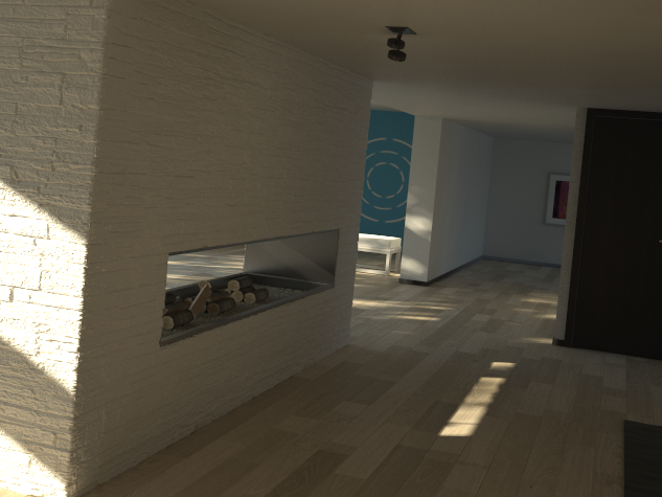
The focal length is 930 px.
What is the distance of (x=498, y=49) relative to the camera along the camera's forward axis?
4544 millimetres

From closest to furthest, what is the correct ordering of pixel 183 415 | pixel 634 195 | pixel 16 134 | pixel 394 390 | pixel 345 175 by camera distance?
pixel 16 134, pixel 183 415, pixel 394 390, pixel 345 175, pixel 634 195

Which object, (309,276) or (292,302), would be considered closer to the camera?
(292,302)

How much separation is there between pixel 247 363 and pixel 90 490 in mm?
1539

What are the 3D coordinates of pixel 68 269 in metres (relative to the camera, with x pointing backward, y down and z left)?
(-3.35, 0.08, 0.96)

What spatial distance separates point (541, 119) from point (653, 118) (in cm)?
218

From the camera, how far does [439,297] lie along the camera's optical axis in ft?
32.8

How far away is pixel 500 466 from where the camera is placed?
4.42 m

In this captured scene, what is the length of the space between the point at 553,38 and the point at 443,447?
2.01 meters

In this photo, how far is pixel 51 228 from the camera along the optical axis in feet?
11.0

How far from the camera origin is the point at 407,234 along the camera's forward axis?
35.6 feet

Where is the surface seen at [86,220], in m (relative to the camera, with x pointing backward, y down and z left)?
(-3.32, -0.10, 0.89)

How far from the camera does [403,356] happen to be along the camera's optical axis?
6.71 meters

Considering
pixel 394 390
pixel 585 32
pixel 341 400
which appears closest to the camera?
pixel 585 32

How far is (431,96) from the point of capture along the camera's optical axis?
25.6ft

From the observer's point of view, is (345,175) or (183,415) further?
(345,175)

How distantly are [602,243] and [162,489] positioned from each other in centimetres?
499

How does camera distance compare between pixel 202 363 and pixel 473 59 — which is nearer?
pixel 202 363

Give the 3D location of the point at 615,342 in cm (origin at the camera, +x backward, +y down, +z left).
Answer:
(-767, 75, -228)

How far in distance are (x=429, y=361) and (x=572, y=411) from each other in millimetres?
1254

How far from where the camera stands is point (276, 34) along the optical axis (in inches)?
182

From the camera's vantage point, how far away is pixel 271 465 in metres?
4.09

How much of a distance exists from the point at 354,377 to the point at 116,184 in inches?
111
